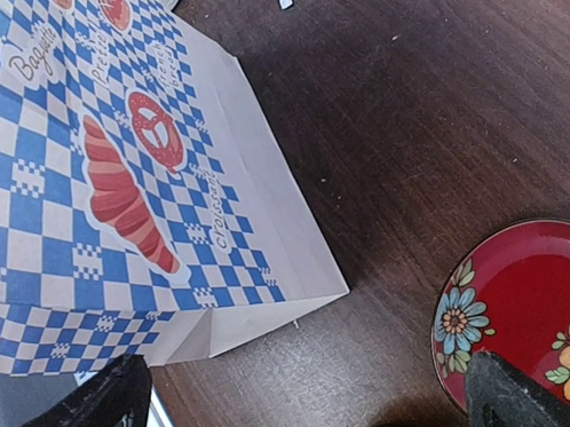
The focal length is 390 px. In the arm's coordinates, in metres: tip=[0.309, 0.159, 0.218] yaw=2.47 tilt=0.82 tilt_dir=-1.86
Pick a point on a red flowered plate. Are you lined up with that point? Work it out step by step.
Red flowered plate: pixel (543, 295)
Where the gripper would land, going straight down: (407, 328)
Gap right in the image ≈ 0.104 m
Gap up in the image ≈ 0.014 m
Image right, in the arm's axes = (cos(yaw), sin(yaw)) = (cos(2.47), sin(2.47)) = (-0.783, 0.622)
Image up, in the arm's axes = (-sin(yaw), cos(yaw)) = (-0.622, -0.783)
Move = gap right * image right + gap up * image up = 0.104 * (-0.783, 0.622) + 0.014 * (-0.622, -0.783) = (-0.090, 0.054) m
Goal = tip + move = (0.309, 0.159) + (-0.090, 0.054) = (0.219, 0.213) m
Length of the move = sqrt((-0.090)^2 + 0.054^2) = 0.105 m
Lined up (within 0.02 m)? 0.105 >= 0.02, so no
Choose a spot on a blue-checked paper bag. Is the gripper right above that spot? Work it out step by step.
Blue-checked paper bag: pixel (97, 218)
Where the gripper would land, going straight down: (407, 328)
Gap right in the image ≈ -0.075 m
Gap up in the image ≈ 0.049 m
Image right, in the arm's axes = (cos(yaw), sin(yaw)) = (cos(2.47), sin(2.47)) = (-0.783, 0.622)
Image up, in the arm's axes = (-sin(yaw), cos(yaw)) = (-0.622, -0.783)
Move = gap right * image right + gap up * image up = -0.075 * (-0.783, 0.622) + 0.049 * (-0.622, -0.783) = (0.028, -0.085) m
Goal = tip + move = (0.309, 0.159) + (0.028, -0.085) = (0.337, 0.074) m
Length of the move = sqrt(0.028^2 + (-0.085)^2) = 0.089 m
Lined up (within 0.02 m)? 0.089 >= 0.02, so no
